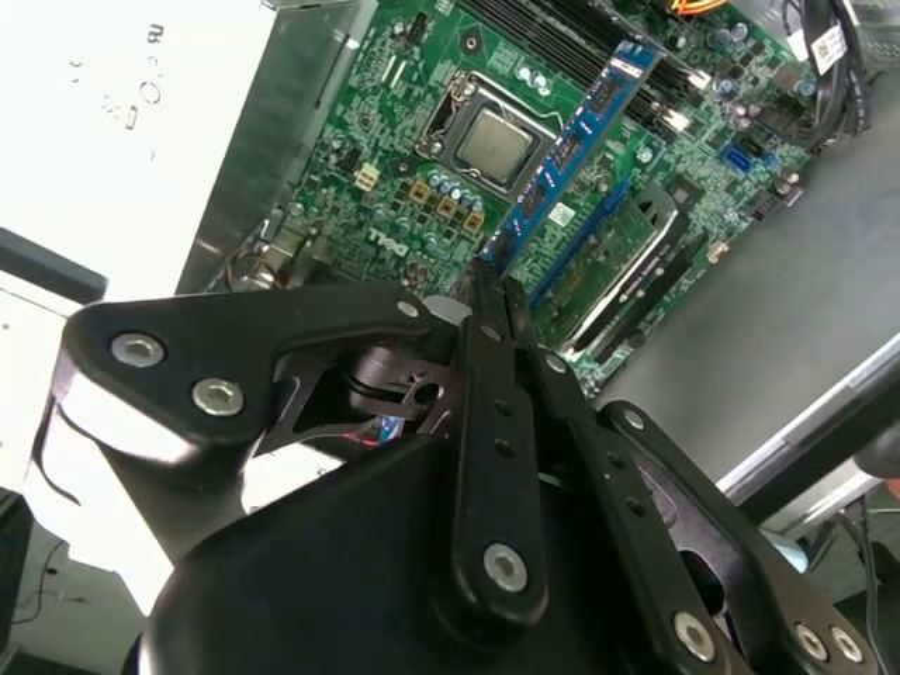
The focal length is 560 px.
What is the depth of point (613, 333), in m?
0.37
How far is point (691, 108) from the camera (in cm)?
29.2
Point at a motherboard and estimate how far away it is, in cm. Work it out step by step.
Location: (460, 94)
Opposite edges: (343, 84), (741, 231)
Size in the image = √((741 - 343)² + (231 - 84)²) = 424 px
Real size ≈ 24.7 cm
Depth = focal length · real size / size in the image = 560 · 24.7 / 424 = 32.6 cm
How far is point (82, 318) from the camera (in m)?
0.07
